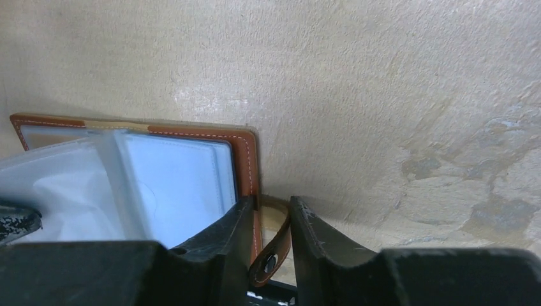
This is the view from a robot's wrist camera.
### Work out whether the spot at (245, 111) or the spot at (44, 98) is the more distant one. Answer in a sentence.
Of the spot at (245, 111) and the spot at (44, 98), the one farther from the camera is the spot at (44, 98).

### How far is the spot at (37, 210) away from the spot at (156, 150)? Roughly is fine. Answer in a sentence.
Between the spot at (37, 210) and the spot at (156, 150), the distance is 7 cm.

### Is the spot at (37, 210) less than 30 cm from the camera? Return a boolean.
true

